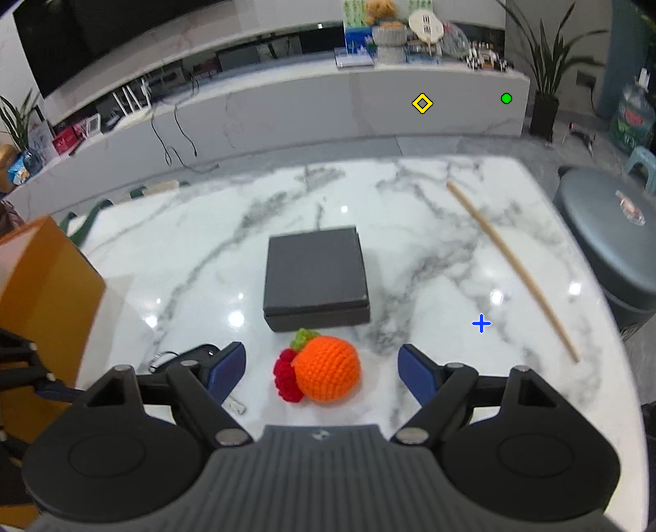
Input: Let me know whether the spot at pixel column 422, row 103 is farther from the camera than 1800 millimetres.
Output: no
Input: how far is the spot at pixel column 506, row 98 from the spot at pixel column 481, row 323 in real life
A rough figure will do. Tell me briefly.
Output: roughly 1293 millimetres
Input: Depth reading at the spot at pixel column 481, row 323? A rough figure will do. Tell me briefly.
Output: Around 211 millimetres.
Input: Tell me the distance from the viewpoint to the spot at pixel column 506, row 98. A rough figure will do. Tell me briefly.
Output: Somewhere near 979 millimetres.
